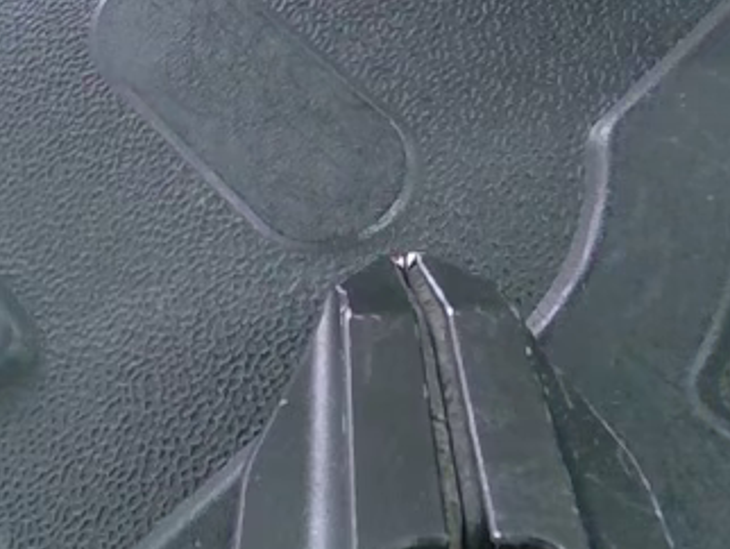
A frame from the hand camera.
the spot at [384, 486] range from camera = 62 mm.
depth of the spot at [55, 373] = 112 mm.
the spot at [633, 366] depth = 102 mm.
